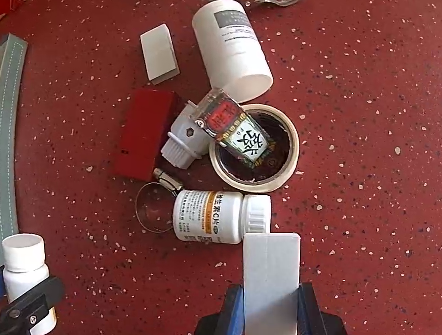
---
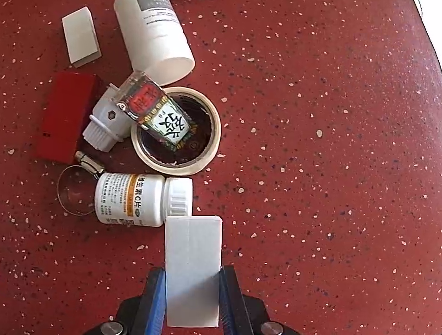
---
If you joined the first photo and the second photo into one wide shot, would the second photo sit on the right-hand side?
Yes

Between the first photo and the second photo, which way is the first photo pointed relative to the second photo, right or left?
Left

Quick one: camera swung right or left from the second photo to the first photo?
Left

